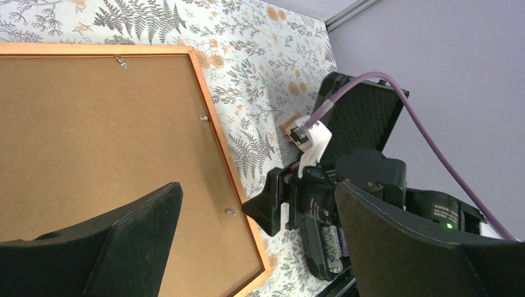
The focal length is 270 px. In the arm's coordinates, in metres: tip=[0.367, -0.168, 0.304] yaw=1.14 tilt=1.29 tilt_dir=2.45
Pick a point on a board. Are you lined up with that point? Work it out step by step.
Board: at (108, 134)
Spot straight below the gripper: (121, 216)
Error right in the image ≈ -0.033 m
Error up in the image ≈ 0.108 m
Image right, in the arm's axes = (cos(yaw), sin(yaw)) = (cos(1.14), sin(1.14)) = (0.418, 0.909)
Image up, in the arm's axes = (-sin(yaw), cos(yaw)) = (-0.909, 0.418)
Move = error right * image right + error up * image up = -0.033 * (0.418, 0.909) + 0.108 * (-0.909, 0.418) = (-0.112, 0.015) m
Goal = tip + move = (0.367, -0.168) + (-0.112, 0.015) = (0.255, -0.153) m
Distance to move = sqrt((-0.112)^2 + 0.015^2) = 0.113 m
Lined up (within 0.02 m)? 0.113 >= 0.02, so no
